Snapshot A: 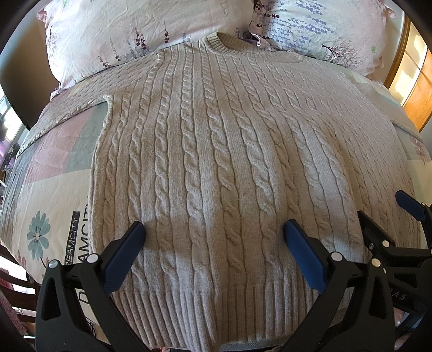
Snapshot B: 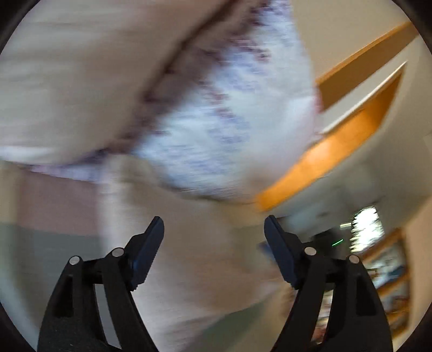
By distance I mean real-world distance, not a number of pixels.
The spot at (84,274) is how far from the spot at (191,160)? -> About 25.0cm
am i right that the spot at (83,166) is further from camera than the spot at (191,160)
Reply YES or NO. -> NO
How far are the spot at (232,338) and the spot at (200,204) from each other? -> About 27.1cm
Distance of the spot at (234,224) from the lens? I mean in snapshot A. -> About 10.4cm
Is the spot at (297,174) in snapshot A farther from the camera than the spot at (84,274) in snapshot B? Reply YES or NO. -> YES
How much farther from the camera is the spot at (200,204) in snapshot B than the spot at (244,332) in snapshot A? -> 31.4cm
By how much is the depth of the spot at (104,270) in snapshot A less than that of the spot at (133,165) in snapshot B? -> 20.1cm
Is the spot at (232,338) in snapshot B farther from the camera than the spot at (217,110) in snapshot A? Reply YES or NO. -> YES
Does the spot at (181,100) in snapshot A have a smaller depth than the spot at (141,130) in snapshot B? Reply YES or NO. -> YES
